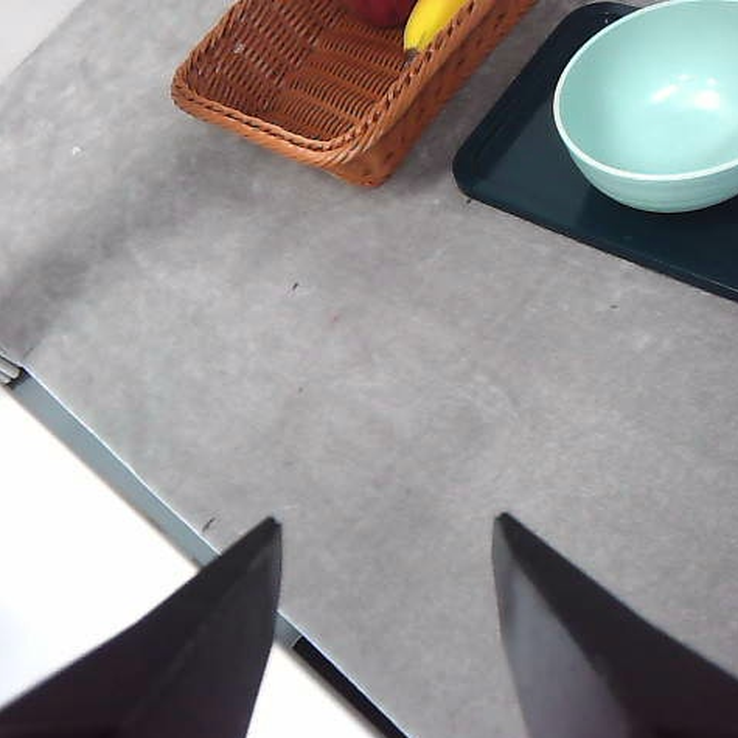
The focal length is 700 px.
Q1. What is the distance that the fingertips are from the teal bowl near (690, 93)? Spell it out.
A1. fifteen inches

